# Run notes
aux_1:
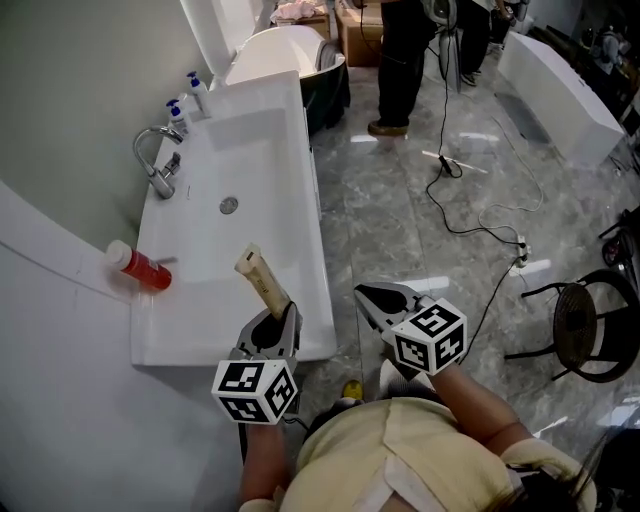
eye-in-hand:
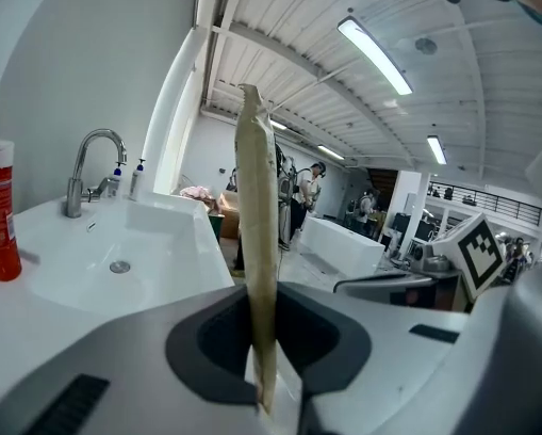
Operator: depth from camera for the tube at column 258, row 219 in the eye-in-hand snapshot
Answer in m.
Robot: 0.09 meters
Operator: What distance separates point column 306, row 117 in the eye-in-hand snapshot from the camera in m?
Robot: 3.65 meters
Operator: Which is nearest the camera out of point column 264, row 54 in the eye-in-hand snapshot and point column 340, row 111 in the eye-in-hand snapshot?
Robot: Point column 264, row 54 in the eye-in-hand snapshot
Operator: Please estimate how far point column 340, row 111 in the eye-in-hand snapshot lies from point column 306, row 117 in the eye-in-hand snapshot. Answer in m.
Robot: 1.03 meters
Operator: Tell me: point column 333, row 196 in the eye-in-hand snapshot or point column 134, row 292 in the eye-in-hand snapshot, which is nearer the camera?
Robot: Point column 134, row 292 in the eye-in-hand snapshot
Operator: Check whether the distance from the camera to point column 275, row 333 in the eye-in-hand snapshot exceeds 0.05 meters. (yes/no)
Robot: Yes
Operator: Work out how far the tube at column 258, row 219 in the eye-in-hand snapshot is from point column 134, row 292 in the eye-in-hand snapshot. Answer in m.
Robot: 0.48 meters
